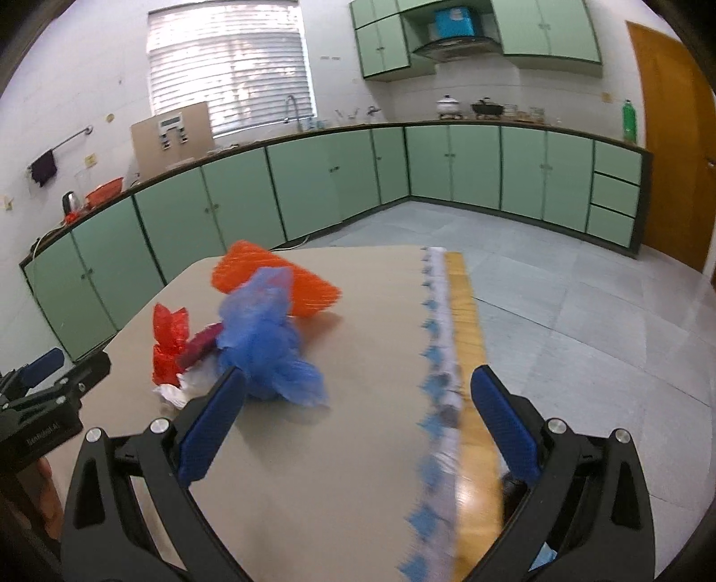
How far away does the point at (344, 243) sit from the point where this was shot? 5.9 feet
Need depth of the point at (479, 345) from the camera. 0.9 feet
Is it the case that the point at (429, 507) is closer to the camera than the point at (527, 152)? Yep
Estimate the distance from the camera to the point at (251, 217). 5.2 feet
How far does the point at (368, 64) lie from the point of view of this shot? 6.7 feet
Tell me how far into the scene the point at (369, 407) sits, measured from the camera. 0.7 feet
